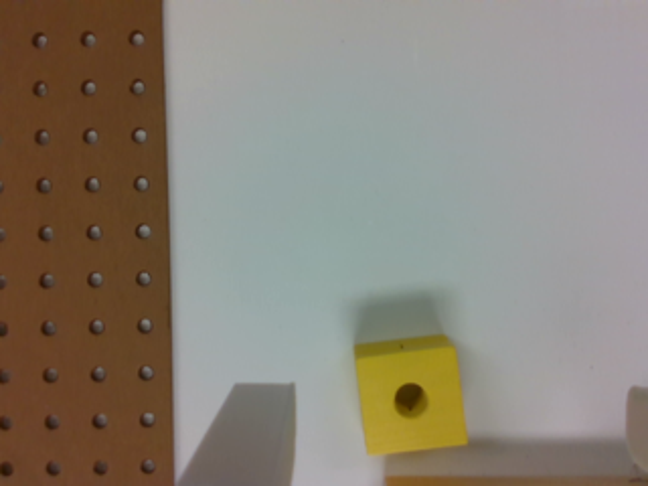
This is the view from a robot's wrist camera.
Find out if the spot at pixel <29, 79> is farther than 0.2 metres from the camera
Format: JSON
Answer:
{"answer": true}
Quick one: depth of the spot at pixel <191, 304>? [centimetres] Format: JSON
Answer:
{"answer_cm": 33.5}
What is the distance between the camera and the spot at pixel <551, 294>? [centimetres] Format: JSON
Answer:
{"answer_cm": 33.3}
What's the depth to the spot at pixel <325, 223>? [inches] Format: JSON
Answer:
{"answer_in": 13.1}
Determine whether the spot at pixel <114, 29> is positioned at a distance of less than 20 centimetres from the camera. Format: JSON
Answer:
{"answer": false}
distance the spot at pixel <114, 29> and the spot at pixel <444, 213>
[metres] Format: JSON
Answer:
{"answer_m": 0.199}
